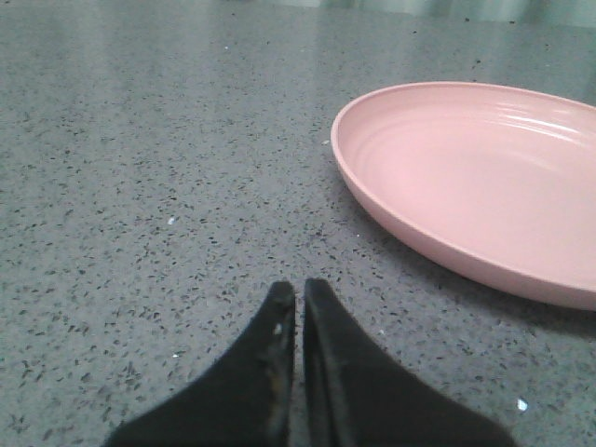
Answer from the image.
Question: Point <25, 211> and point <317, 181>: which is further from the camera?
Answer: Point <317, 181>.

Question: If I'm looking through this camera, how far away is point <29, 176>? A rough figure will do.
Answer: 24 cm.

Question: Tell me if point <61, 166> is beyond 31 cm from the camera.
Answer: No.

Question: Does point <205, 86> or point <282, 218> sit farther from the camera?
Answer: Point <205, 86>.

Question: What distance is point <93, 430> from the camera at? A rough figure will do.
Answer: 13 cm.

